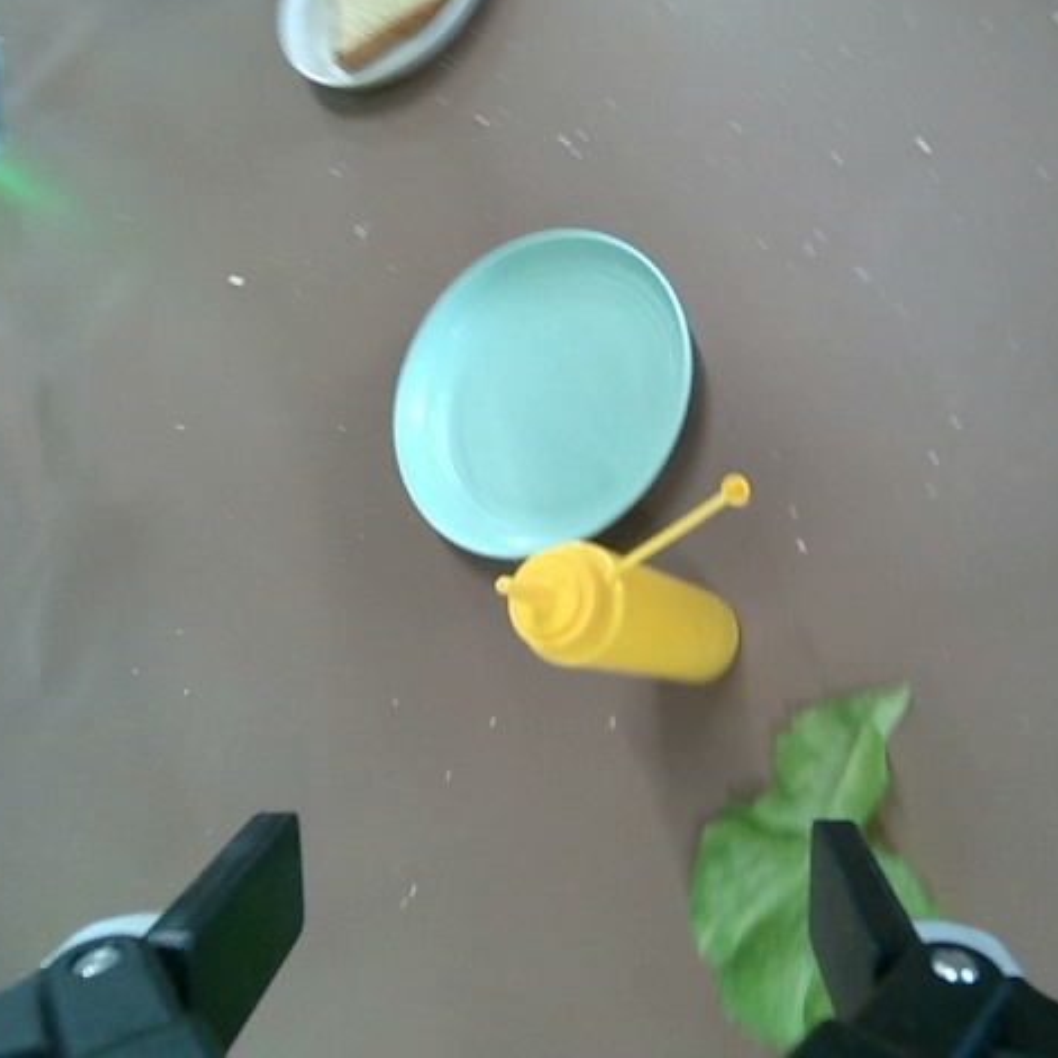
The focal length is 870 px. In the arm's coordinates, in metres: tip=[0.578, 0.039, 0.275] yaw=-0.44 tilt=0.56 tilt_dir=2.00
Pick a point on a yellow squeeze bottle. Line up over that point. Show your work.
Yellow squeeze bottle: pixel (587, 607)
Where the gripper would land: (844, 773)
Gap right in the picture ~ -0.062 m
Gap up in the picture ~ 0.064 m
Picture right, in the arm's axes = (cos(yaw), sin(yaw)) = (cos(-0.44), sin(-0.44)) = (0.905, -0.426)
Picture up, in the arm's axes = (-sin(yaw), cos(yaw)) = (0.426, 0.905)
Move = gap right * picture right + gap up * picture up = -0.062 * (0.905, -0.426) + 0.064 * (0.426, 0.905) = (-0.029, 0.084) m
New position = tip + move = (0.578, 0.039) + (-0.029, 0.084) = (0.549, 0.123) m
Length of the move = sqrt((-0.029)**2 + 0.084**2) = 0.089 m
Lined up before the move (within 0.02 m)? 0.089 >= 0.02, so no
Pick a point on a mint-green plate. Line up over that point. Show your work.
Mint-green plate: pixel (542, 389)
Where the gripper would land: (844, 773)
Gap right in the picture ~ -0.168 m
Gap up in the picture ~ 0.220 m
Picture right, in the arm's axes = (cos(yaw), sin(yaw)) = (cos(-0.44), sin(-0.44)) = (0.905, -0.426)
Picture up, in the arm's axes = (-sin(yaw), cos(yaw)) = (0.426, 0.905)
Move = gap right * picture right + gap up * picture up = -0.168 * (0.905, -0.426) + 0.220 * (0.426, 0.905) = (-0.058, 0.271) m
New position = tip + move = (0.578, 0.039) + (-0.058, 0.271) = (0.520, 0.310) m
Length of the move = sqrt((-0.058)**2 + 0.271**2) = 0.277 m
Lined up before the move (within 0.02 m)? 0.277 >= 0.02, so no
